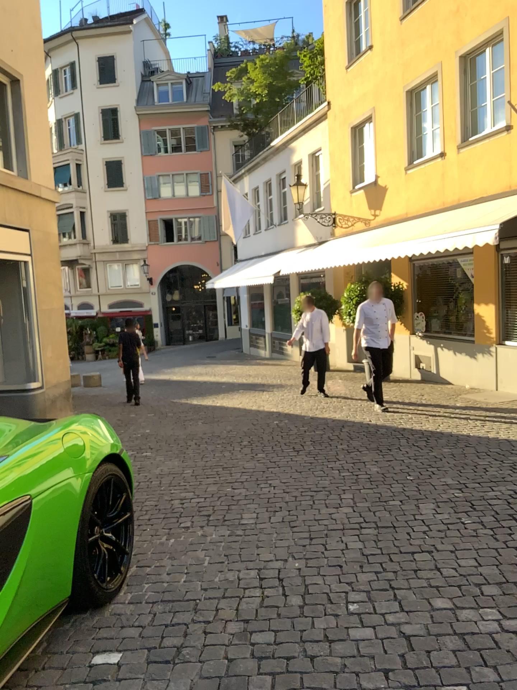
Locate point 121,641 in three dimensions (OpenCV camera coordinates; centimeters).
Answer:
(-59, 131, 247)

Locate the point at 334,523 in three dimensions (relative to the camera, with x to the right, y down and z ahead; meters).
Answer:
(0.50, 1.20, 3.72)

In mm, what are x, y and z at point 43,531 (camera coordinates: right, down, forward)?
(-873, 788, 2336)

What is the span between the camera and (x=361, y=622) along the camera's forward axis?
246cm

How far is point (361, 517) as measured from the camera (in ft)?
12.4

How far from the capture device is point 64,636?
101 inches

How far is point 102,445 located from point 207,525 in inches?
55.8

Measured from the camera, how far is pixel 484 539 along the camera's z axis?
3.25 meters

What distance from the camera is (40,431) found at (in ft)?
8.76

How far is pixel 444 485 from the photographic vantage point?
166 inches

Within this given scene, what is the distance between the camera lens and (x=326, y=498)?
13.9 feet

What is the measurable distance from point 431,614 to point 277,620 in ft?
2.18

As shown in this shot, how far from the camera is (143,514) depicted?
415cm

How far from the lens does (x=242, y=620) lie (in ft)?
8.42

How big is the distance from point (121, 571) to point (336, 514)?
4.95ft
